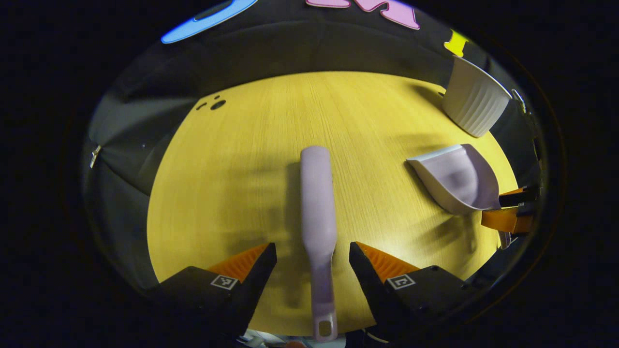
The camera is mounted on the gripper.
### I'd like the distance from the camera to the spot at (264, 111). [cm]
It's 33.2 cm away.

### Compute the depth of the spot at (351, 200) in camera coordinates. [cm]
The spot at (351, 200) sits about 21.8 cm away.

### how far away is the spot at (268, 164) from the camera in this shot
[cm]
Maybe 25.8 cm.

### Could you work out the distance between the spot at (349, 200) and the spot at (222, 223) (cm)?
That's roughly 20.3 cm.

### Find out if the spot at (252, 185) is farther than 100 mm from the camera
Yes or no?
yes

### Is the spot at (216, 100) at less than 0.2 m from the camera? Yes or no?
no

